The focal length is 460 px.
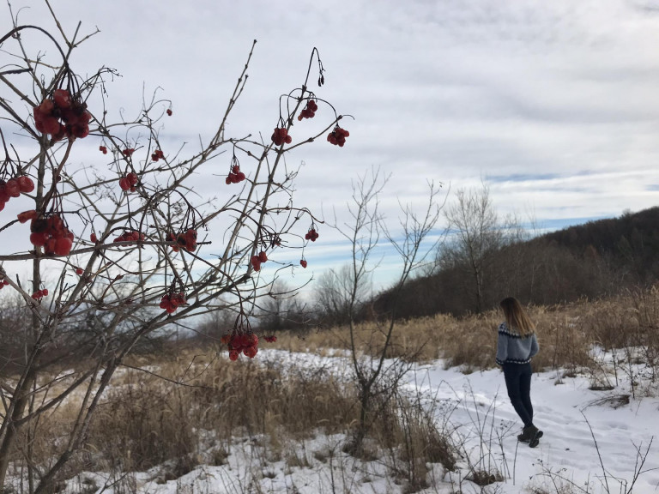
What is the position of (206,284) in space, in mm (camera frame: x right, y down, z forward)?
(-406, 123, 1515)

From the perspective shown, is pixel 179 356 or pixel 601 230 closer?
pixel 179 356

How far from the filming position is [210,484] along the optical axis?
3.93 metres

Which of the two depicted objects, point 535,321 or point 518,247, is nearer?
point 535,321

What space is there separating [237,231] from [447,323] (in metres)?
12.4

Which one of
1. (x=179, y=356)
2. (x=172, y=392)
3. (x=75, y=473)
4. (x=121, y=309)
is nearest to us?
(x=121, y=309)

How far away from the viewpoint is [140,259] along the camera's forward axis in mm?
2049

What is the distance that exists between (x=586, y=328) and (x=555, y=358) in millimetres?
1278

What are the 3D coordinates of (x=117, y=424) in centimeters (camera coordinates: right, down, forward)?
(-225, 188, 488)

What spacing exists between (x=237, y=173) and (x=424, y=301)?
79.5 feet

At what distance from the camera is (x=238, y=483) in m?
3.72

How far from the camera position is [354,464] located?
4.13 metres

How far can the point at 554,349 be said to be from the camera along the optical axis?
7352mm

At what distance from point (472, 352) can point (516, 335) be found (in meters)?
4.09

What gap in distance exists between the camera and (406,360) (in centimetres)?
490

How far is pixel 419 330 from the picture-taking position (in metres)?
12.8

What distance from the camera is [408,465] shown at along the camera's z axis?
148 inches

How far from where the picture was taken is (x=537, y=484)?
11.5ft

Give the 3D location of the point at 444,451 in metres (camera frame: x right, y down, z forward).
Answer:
(1.00, 1.78, 3.99)

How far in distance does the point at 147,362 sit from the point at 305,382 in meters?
8.76

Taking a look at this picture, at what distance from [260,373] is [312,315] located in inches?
173

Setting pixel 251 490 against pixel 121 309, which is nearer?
pixel 121 309

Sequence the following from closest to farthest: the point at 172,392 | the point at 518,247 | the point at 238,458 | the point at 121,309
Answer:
the point at 121,309 → the point at 238,458 → the point at 172,392 → the point at 518,247
